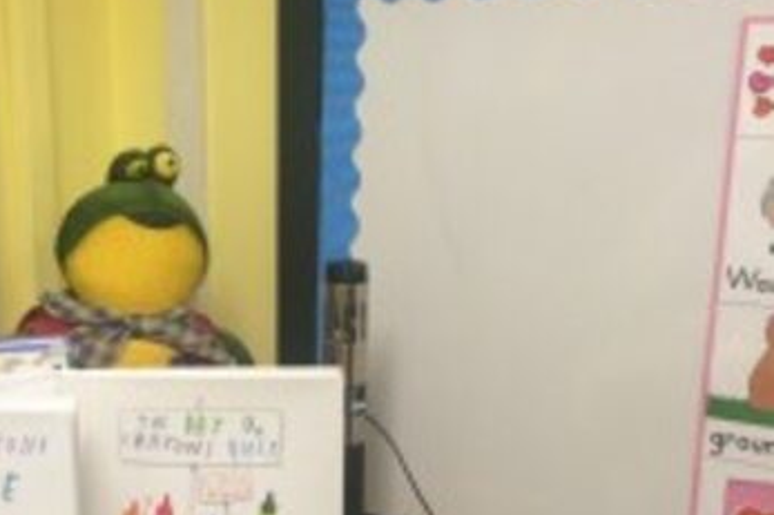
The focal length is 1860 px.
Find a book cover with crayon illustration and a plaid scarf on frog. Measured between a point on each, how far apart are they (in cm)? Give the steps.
Book cover with crayon illustration: at (213, 500), depth ~ 178.5 cm
Plaid scarf on frog: at (121, 331), depth ~ 204.9 cm
Gap across the image ~ 20.3 cm
Depth gap = 204.9 - 178.5 = 26.4 cm
Distance = sqrt(gap across the image**2 + depth gap**2) = sqrt(20.3**2 + 26.4**2) = 33.3 cm
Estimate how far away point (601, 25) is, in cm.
190.2
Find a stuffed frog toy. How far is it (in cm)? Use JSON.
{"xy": [134, 275], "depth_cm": 203.8}
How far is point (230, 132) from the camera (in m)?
2.24
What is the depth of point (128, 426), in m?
1.77
